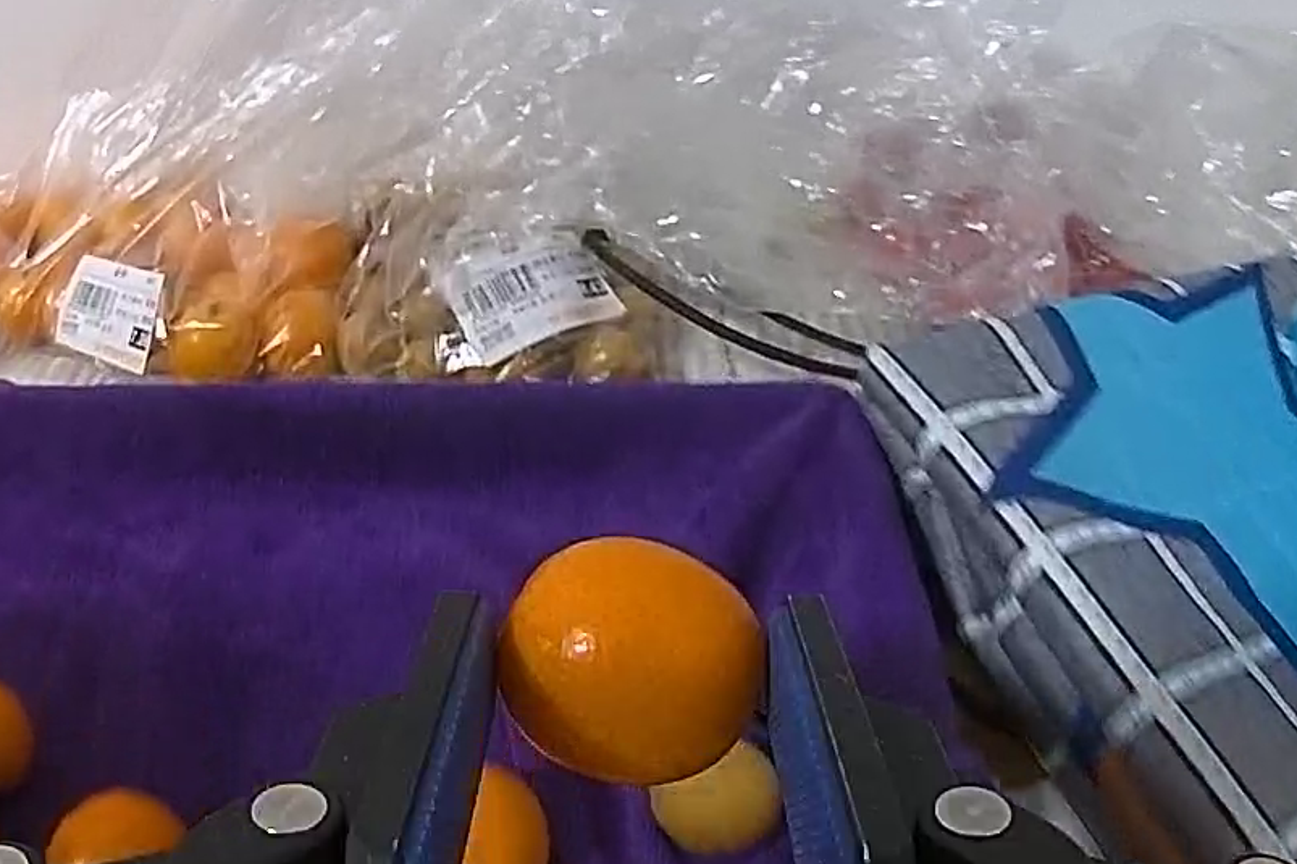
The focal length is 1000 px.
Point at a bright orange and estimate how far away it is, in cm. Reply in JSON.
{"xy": [625, 658], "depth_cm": 11.1}
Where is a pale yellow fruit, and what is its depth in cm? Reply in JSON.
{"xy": [734, 805], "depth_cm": 19.0}
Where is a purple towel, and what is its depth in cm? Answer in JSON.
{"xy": [186, 570], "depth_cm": 26.4}
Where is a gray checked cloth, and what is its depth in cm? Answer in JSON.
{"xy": [1128, 651], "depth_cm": 18.2}
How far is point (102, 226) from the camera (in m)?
0.36
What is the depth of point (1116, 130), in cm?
36.5
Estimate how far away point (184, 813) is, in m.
0.20
